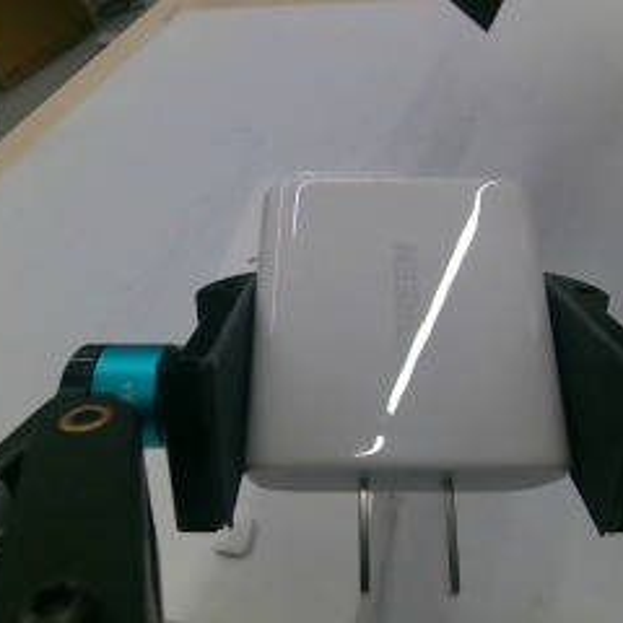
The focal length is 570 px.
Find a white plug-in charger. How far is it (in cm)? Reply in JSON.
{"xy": [408, 403], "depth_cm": 8.8}
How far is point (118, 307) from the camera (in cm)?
30.5
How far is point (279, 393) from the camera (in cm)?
9.0
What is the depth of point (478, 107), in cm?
35.9
